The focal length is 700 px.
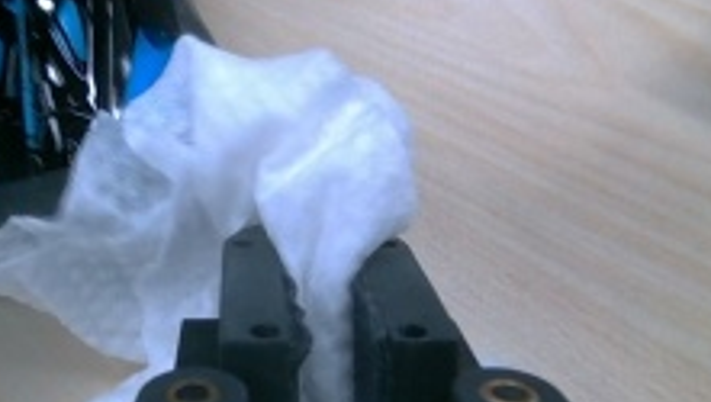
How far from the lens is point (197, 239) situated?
9.4 cm

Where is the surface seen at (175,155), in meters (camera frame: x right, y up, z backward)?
(-0.024, 0.006, -0.092)

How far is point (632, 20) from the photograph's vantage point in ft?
0.55

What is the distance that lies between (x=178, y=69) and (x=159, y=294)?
3.6 cm

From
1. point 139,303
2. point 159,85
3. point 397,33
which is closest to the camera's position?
point 139,303

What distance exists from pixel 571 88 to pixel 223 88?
0.09 m

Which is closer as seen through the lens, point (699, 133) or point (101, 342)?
point (101, 342)

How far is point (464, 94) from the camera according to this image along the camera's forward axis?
0.15 metres

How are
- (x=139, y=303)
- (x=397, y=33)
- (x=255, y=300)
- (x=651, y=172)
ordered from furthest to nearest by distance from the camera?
(x=397, y=33) → (x=651, y=172) → (x=139, y=303) → (x=255, y=300)

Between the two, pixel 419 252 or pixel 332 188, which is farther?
pixel 419 252

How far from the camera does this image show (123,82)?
0.393ft

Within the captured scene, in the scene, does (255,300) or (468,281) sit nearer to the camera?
(255,300)

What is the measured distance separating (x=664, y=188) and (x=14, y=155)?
11.6 cm

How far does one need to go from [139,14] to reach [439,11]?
7.2 cm

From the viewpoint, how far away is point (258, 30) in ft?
0.55

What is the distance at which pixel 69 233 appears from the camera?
0.09 metres

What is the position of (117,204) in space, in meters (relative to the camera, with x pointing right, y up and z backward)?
(-0.033, 0.000, -0.092)

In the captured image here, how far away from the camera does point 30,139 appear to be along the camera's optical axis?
0.364ft

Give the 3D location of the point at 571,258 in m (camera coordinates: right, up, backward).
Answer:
(0.037, -0.010, -0.129)

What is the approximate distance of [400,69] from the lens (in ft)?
0.52

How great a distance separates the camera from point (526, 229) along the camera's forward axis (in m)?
0.13

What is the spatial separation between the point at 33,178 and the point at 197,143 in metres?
0.03
